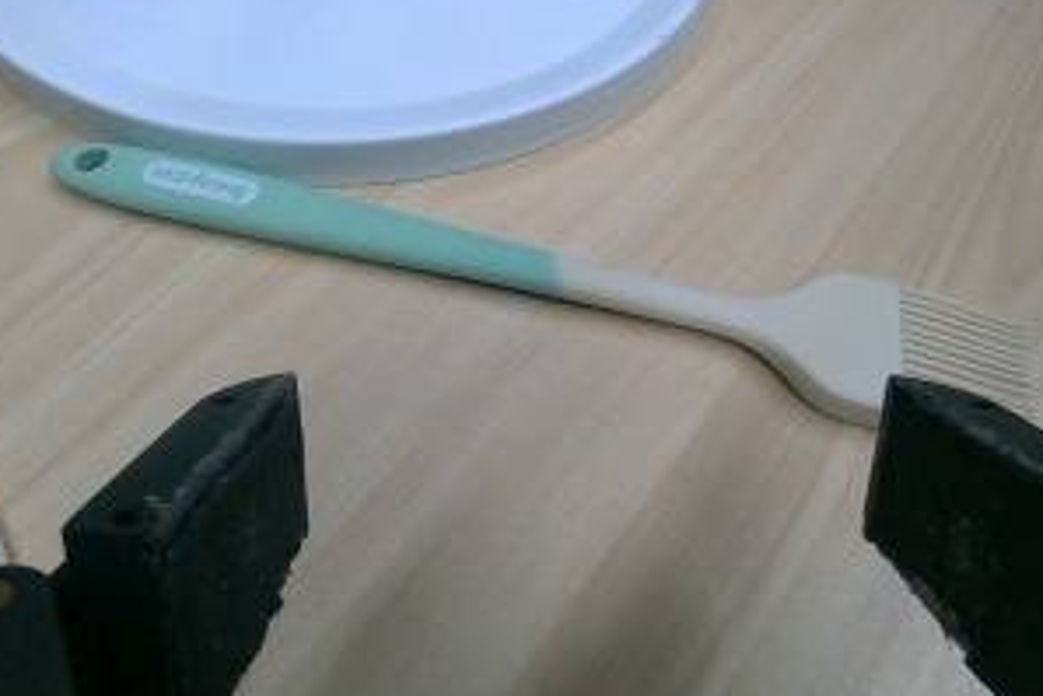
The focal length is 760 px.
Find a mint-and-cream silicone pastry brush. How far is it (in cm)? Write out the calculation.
Position in the image: (848, 330)
Edges: (63, 150), (1031, 392)
Span in pixels = √((1031 − 63)² + (392 − 150)²) = 998 px
Physical span ≈ 20.2 cm
Distance = focal length × physical span ÷ span in pixels = 760 × 20.2 ÷ 998 = 15.4 cm
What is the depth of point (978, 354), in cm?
15.0
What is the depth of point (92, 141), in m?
0.165
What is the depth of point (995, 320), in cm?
15.6
